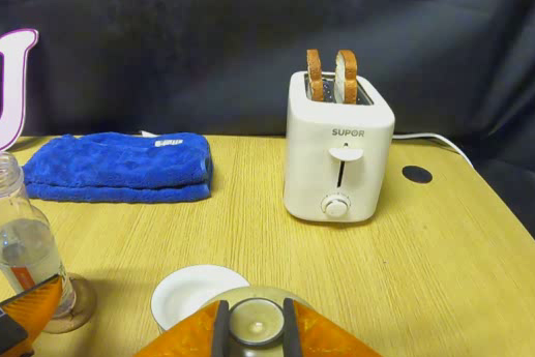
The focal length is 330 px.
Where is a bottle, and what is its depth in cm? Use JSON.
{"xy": [20, 235], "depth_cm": 19.9}
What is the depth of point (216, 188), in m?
0.50
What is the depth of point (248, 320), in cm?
12.8
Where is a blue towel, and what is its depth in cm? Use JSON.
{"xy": [102, 168], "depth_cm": 49.3}
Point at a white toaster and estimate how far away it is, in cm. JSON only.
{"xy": [336, 134], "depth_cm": 34.9}
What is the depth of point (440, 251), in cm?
35.7
